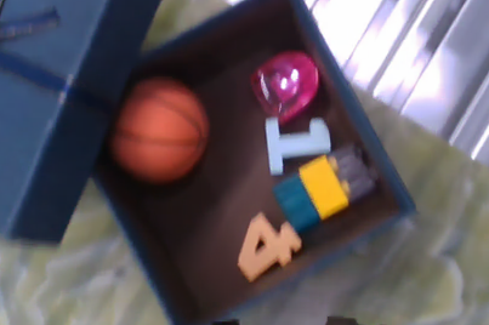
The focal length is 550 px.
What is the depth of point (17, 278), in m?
0.36
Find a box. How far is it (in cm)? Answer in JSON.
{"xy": [186, 217], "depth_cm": 36.1}
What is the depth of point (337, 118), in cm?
35.9
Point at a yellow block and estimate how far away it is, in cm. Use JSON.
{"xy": [329, 198], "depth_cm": 33.7}
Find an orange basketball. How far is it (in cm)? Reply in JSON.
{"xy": [161, 127], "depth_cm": 30.7}
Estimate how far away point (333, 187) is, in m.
0.34
